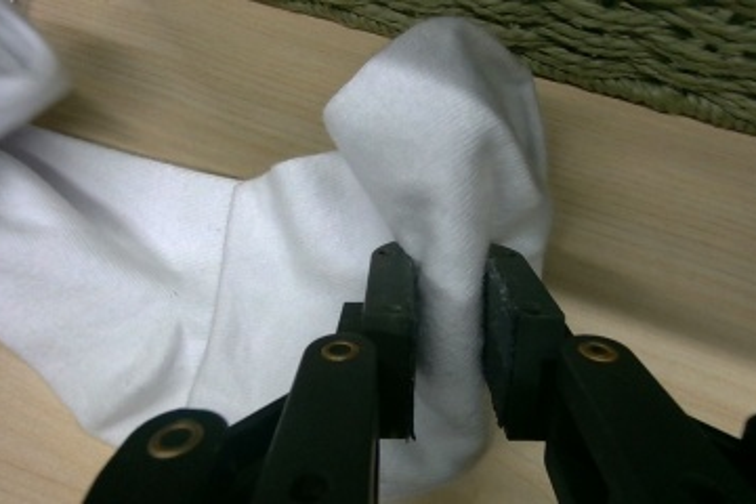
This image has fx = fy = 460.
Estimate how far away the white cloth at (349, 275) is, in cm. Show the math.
Real span ~ 15.5 cm
Opposite edges: (28, 361), (548, 223)
Apparent span = sqrt((548 - 28)**2 + (361 - 223)**2) = 538 px
Distance = focal length * real span / apparent span = 460 * 15.5 / 538 = 13.3 cm
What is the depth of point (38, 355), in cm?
13.3
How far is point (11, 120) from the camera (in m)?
0.141
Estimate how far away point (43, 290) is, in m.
0.132
